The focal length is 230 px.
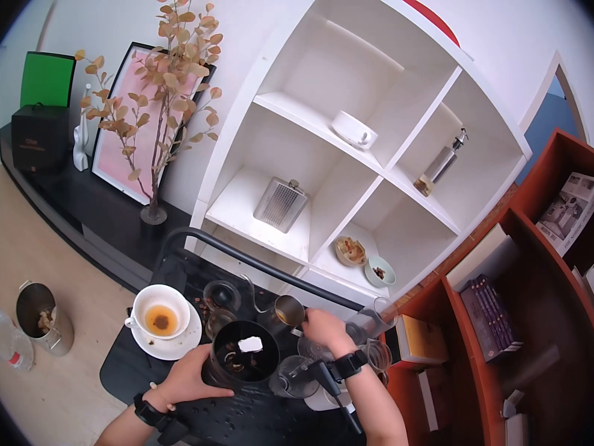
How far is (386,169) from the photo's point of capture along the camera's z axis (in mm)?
508

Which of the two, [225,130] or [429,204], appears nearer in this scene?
[225,130]

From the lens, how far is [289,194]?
2.188ft

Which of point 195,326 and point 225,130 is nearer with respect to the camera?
point 195,326

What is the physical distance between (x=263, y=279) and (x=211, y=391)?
0.750 m

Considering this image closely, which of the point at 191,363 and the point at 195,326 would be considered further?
the point at 195,326

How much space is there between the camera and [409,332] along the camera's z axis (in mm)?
671

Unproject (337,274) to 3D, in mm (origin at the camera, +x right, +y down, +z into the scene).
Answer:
(136, 171, 744)

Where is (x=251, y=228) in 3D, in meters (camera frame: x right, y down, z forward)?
(-0.139, 0.017, 0.689)

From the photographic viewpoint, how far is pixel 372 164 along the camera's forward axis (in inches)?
19.87

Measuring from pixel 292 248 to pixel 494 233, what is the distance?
0.641 metres

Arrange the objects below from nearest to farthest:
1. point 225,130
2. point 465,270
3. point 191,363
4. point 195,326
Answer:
1. point 191,363
2. point 195,326
3. point 225,130
4. point 465,270

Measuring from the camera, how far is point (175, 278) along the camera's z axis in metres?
0.453

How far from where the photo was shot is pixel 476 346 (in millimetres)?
397

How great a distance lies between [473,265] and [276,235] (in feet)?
2.077

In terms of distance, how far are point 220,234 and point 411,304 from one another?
91.2 cm

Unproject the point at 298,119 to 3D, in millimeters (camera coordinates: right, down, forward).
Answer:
(2, -224, 460)

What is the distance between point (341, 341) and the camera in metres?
0.326

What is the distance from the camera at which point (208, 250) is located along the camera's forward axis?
0.955m

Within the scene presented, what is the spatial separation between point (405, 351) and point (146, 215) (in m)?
1.100

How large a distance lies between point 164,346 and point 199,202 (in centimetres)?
39.8

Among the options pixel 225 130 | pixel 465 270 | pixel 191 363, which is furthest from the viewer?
pixel 465 270

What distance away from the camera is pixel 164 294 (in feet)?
1.151
